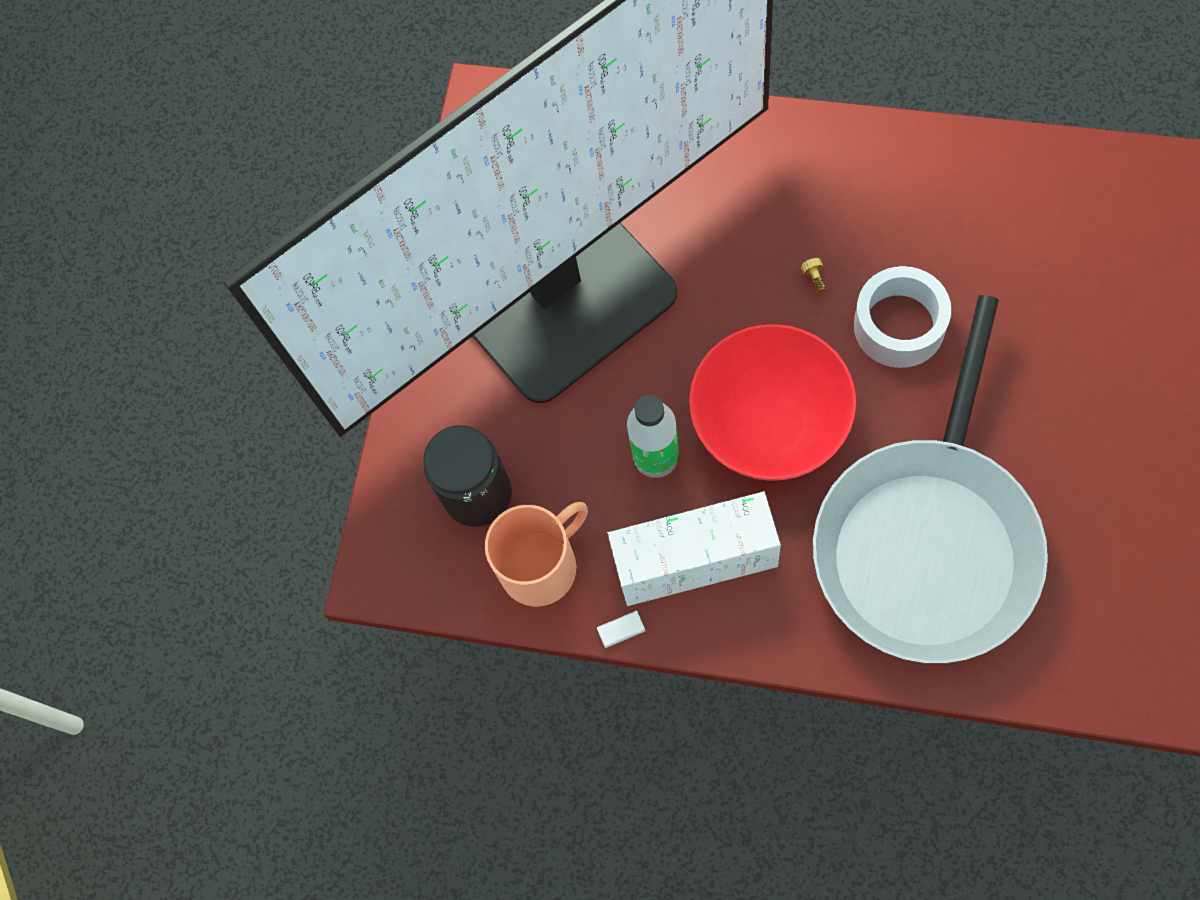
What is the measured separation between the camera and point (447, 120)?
1252 mm

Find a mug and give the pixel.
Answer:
(534,552)

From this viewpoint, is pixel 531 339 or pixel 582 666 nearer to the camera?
pixel 531 339

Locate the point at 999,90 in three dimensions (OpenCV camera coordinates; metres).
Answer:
(0.687, -0.618, 2.523)

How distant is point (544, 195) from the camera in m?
1.458

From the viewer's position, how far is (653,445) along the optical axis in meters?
1.523

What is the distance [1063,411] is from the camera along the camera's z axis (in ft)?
5.275

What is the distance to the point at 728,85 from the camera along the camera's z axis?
5.061ft

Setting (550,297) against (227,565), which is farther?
(227,565)

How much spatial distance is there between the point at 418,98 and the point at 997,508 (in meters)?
1.460

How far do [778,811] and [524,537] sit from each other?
0.786 metres

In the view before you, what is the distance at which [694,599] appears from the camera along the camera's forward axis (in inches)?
61.97

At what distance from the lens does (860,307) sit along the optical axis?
1.616 meters

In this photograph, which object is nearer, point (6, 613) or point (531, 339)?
point (531, 339)

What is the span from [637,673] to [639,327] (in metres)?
0.750

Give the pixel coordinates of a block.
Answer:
(621, 629)

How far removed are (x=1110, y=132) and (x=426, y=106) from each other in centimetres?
129.5

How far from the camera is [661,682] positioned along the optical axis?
88.15 inches

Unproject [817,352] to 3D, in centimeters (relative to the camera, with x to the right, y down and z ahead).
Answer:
(23.8, -10.7, 160.7)
